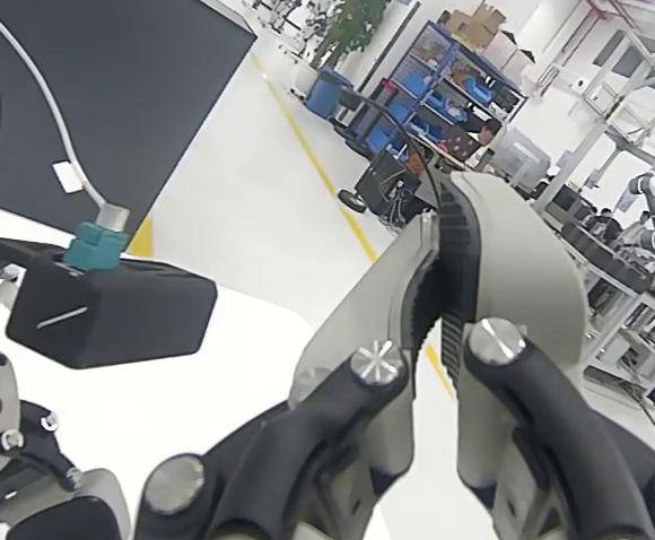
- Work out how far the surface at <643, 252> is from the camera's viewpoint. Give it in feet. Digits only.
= 13.2
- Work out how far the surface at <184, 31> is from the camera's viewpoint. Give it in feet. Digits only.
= 5.7
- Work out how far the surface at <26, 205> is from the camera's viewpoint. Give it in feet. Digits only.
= 6.0
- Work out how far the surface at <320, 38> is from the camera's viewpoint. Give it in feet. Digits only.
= 21.8
